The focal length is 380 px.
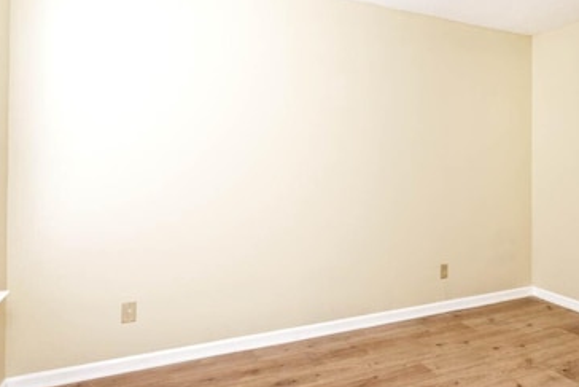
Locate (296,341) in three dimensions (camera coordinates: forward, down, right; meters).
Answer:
(2.93, 1.06, 0.08)

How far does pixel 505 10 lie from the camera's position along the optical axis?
2.90m

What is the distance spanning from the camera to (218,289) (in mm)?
2747

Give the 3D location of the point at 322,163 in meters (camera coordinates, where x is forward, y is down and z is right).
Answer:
(2.92, -0.25, 0.27)

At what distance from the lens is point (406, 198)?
10.4 ft

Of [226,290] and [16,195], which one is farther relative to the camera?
[226,290]

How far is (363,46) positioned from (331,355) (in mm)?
2305

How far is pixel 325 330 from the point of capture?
3016 millimetres

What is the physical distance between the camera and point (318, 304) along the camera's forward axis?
3.00 meters

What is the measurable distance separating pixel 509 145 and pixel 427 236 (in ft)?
4.21

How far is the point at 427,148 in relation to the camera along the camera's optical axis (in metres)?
3.21

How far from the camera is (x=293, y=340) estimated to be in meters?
2.94

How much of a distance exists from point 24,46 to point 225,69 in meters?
1.10

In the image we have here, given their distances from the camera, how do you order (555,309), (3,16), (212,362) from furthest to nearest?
1. (555,309)
2. (212,362)
3. (3,16)

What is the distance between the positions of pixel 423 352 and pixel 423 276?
76 centimetres

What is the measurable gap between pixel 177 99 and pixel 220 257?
108 centimetres

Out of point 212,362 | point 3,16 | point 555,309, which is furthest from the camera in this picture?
point 555,309

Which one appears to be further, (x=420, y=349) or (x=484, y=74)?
(x=484, y=74)

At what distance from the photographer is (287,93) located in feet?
9.13

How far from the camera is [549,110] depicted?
337 cm

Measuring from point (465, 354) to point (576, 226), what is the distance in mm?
1697

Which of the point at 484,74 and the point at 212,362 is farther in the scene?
the point at 484,74

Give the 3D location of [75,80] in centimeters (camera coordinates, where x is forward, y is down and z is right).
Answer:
(236, -68, -123)
